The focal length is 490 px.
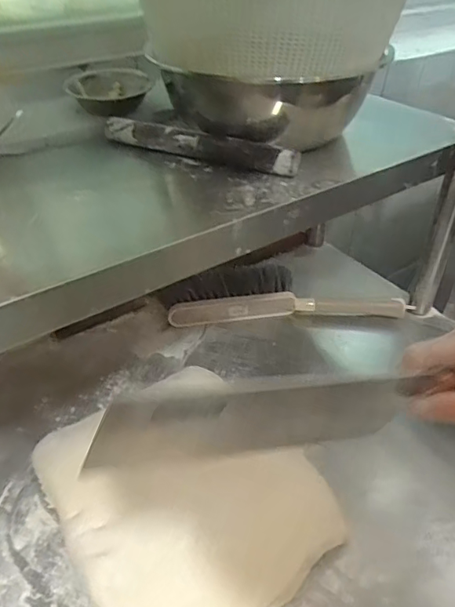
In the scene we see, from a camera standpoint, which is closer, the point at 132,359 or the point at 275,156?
the point at 275,156

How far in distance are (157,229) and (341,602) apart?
1.590ft

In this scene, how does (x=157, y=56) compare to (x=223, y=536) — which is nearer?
(x=223, y=536)

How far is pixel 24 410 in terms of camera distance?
2.079 feet

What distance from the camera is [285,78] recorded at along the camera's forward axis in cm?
48.7

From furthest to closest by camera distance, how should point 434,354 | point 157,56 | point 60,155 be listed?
point 60,155 > point 157,56 > point 434,354

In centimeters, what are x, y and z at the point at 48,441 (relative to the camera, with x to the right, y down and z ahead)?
(-20.2, 15.6, 54.9)

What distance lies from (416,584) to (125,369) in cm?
43.5

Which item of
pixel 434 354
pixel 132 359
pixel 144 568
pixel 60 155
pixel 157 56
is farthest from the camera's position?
pixel 132 359

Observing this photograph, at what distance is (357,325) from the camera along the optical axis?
774 mm

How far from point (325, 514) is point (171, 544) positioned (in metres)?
0.162

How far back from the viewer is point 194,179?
1.712ft

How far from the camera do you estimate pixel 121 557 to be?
43.5 centimetres

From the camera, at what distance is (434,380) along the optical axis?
32.8 centimetres

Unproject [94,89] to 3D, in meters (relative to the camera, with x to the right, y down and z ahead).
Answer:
(-0.181, -0.290, 0.661)

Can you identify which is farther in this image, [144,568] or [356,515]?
[356,515]

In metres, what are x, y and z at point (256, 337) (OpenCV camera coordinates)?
(0.046, 0.053, 0.753)

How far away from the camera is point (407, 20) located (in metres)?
1.036

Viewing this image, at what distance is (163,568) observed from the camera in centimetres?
42.6

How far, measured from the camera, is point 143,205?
645 millimetres

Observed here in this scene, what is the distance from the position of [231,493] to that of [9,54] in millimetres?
718

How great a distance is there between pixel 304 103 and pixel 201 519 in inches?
17.52

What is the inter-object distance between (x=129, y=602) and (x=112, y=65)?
687 mm
